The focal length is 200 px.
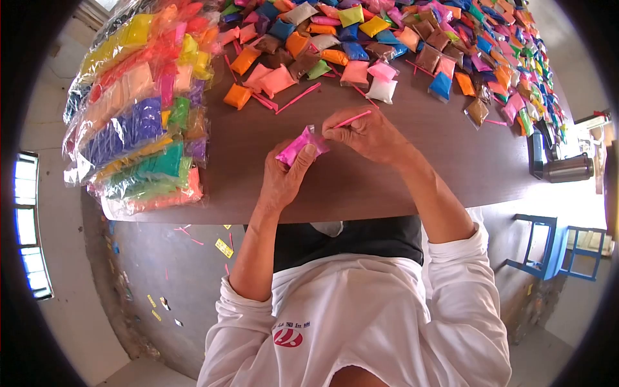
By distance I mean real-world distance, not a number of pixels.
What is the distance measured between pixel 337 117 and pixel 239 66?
281mm

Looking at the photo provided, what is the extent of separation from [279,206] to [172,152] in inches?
8.00

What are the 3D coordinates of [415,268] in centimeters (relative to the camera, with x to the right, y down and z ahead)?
(22.1, 17.9, 39.3)

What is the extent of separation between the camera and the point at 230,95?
1.113 feet

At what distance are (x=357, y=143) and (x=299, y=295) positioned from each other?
0.290 m

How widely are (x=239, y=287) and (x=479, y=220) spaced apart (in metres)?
0.913

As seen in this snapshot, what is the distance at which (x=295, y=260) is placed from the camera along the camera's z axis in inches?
16.99

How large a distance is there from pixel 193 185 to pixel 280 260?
10.17 inches

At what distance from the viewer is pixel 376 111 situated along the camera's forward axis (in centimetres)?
23.7

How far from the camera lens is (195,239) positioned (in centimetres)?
100.6

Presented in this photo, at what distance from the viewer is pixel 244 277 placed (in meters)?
0.297

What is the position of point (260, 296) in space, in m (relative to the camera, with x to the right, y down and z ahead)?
(-0.105, 0.190, 0.307)

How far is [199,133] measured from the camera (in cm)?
30.8

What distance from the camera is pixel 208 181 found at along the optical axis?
0.359m

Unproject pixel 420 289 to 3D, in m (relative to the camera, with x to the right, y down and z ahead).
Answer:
(0.226, 0.220, 0.358)

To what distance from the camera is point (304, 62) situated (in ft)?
1.043

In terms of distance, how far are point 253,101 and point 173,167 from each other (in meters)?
0.201

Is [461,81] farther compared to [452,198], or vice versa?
[461,81]

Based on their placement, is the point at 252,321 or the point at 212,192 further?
the point at 212,192

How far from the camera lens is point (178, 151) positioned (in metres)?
0.261
